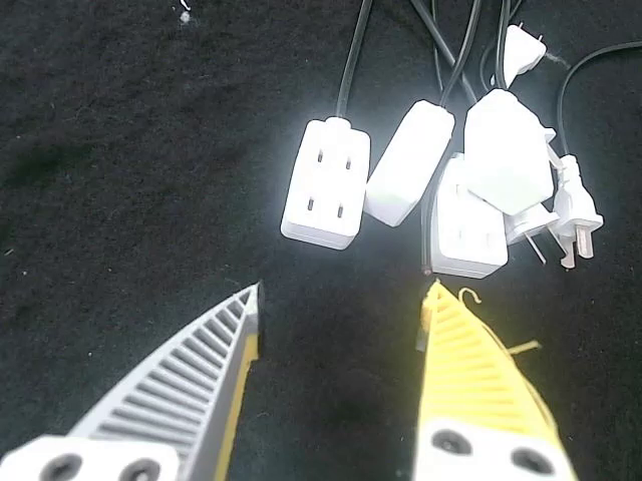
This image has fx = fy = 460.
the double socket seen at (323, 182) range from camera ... 178 millimeters
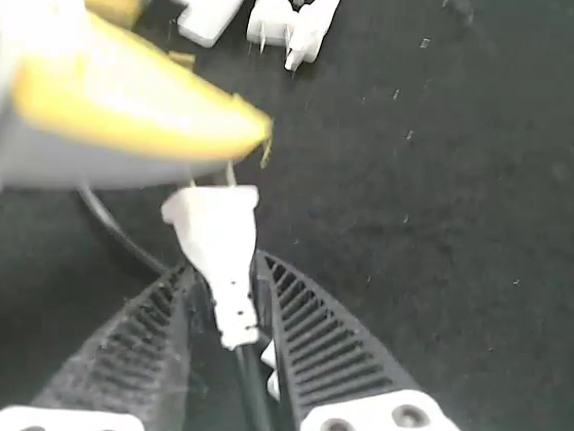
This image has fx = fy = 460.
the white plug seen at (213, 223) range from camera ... 124 millimeters
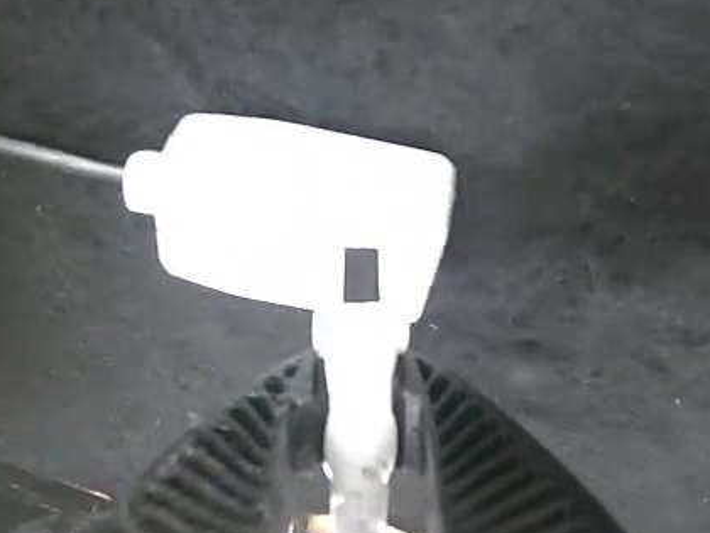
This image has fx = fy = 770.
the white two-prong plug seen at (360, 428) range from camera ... 126 millimeters
